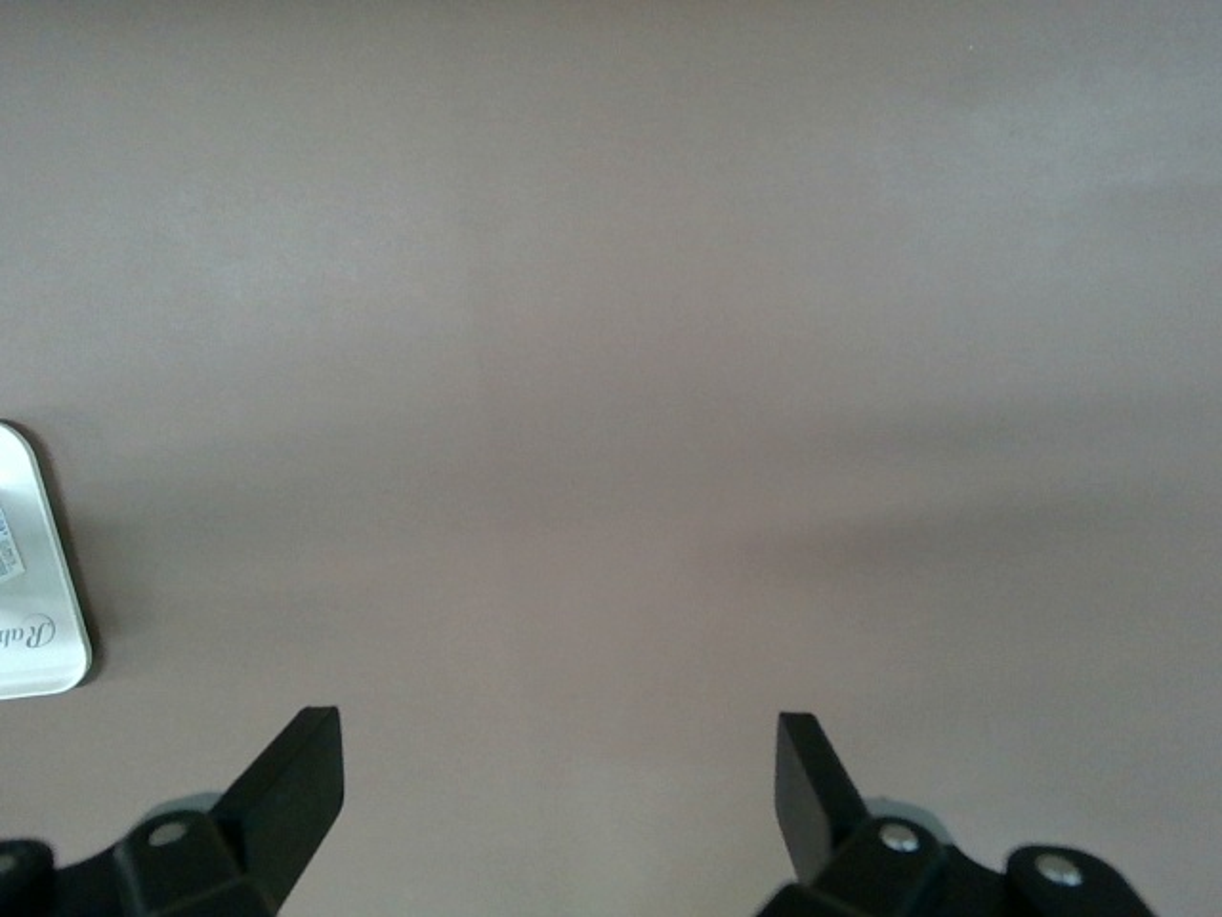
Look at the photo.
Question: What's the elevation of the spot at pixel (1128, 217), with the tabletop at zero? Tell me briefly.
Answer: The spot at pixel (1128, 217) is 0.0 cm above the tabletop.

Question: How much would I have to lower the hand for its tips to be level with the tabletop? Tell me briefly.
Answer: The tool tip's height over the tabletop is 39.0 cm.

